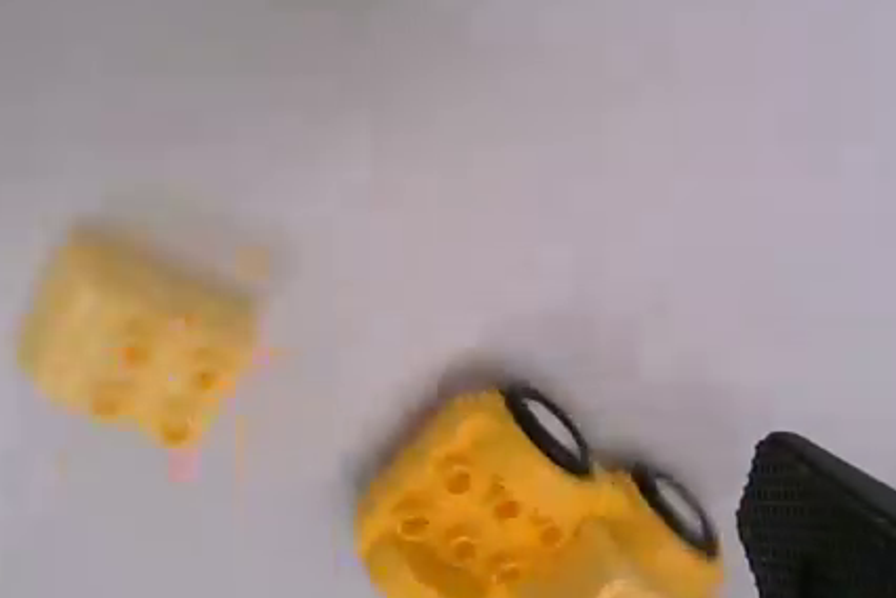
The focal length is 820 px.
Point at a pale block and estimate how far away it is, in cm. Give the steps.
Position in the image: (135, 340)
Edges: (35, 290), (234, 387)
Size in the image = sqrt((234 - 35)^2 + (387 - 290)^2) = 221 px
True size ≈ 4.8 cm
Depth = focal length * true size / size in the image = 820 * 4.8 / 221 = 17.8 cm
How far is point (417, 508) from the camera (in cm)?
19.1
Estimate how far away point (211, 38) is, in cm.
16.4
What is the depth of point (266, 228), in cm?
18.2
